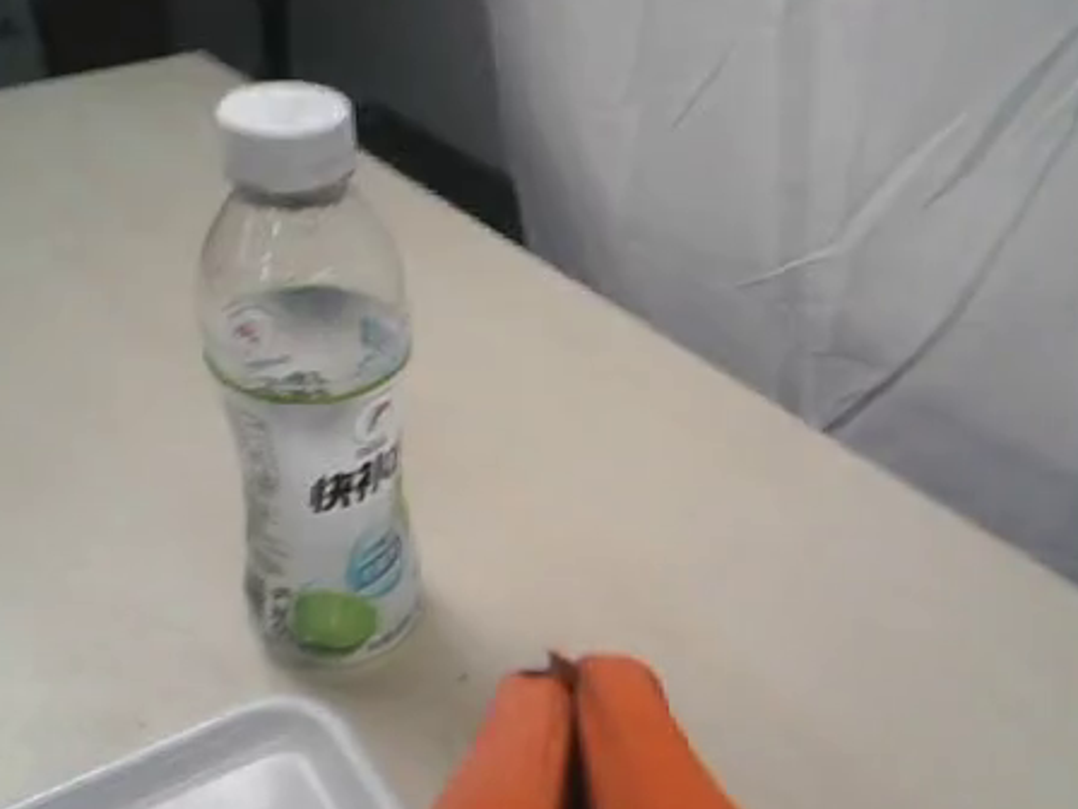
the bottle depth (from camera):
35cm.
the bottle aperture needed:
6cm.
